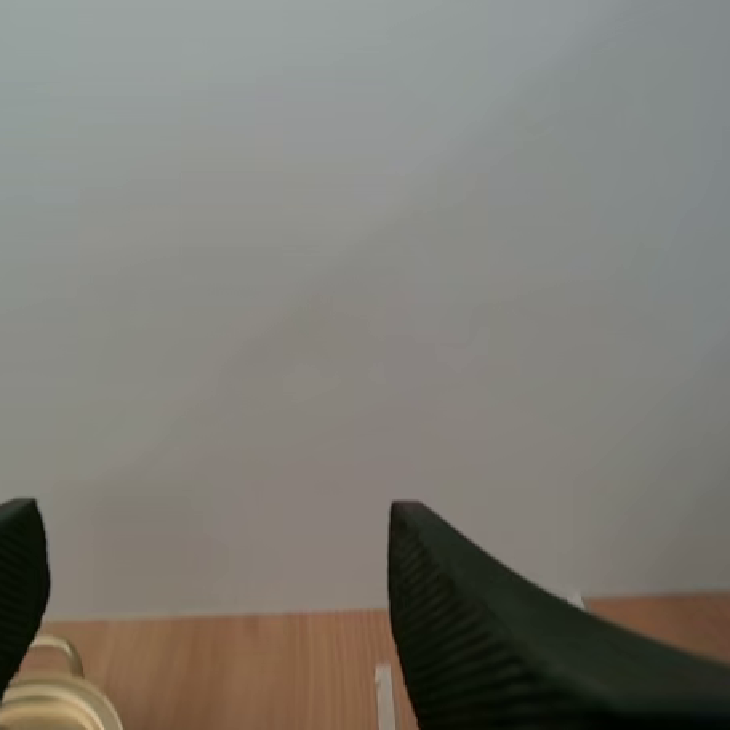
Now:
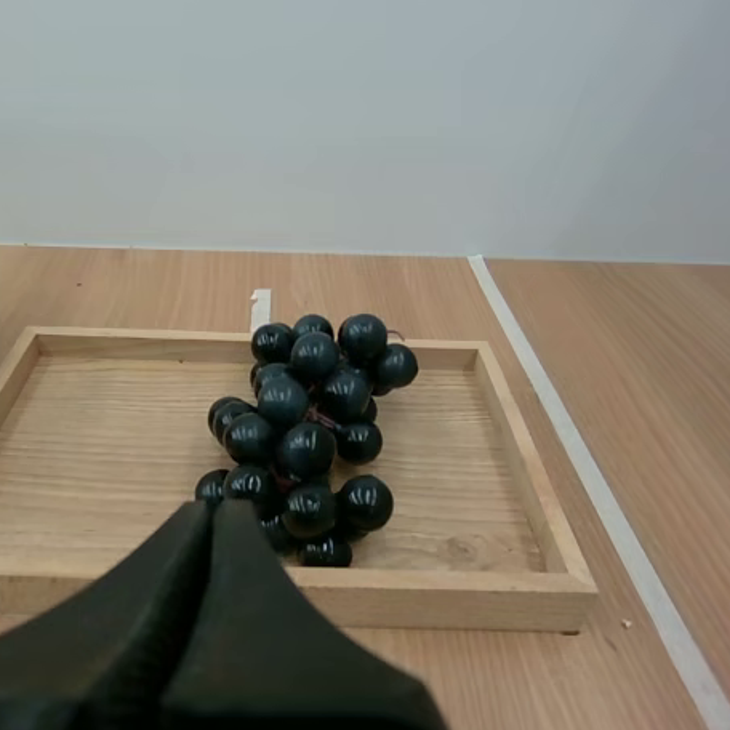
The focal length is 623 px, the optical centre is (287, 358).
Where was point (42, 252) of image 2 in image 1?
[188, 623]
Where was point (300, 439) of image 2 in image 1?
out of view
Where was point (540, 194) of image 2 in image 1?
[628, 545]
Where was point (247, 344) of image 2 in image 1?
out of view
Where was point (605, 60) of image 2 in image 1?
[667, 448]
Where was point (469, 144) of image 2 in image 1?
[553, 517]
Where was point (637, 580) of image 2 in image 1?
out of view
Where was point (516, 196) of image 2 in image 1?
[605, 548]
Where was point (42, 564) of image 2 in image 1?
out of view
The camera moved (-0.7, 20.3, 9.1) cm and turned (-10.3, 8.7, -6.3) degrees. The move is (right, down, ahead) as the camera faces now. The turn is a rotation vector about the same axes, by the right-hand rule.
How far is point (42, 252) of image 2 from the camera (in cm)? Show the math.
Match in image 1: (188, 623)
Lens distortion: small
Without the rotation = (188, 623) rotated by (10.3, -8.7, 6.3) degrees = (74, 489)
Parallax in y = 489 - 252 = 237 px
Pixels from centre = 489 - 358 = 131 px
Depth = (focal length * move down - pixels from centre * move ahead) / parallax = (623 * 20.3 - 131 * 9.1) / 237 = (12646.9 - 1192.1) / 237 = 11454.8 / 237 = 48.3 cm
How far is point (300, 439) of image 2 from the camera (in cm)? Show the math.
Match in image 1: out of view, so can't triangulate
Depth by eye ≈ 23.2 cm
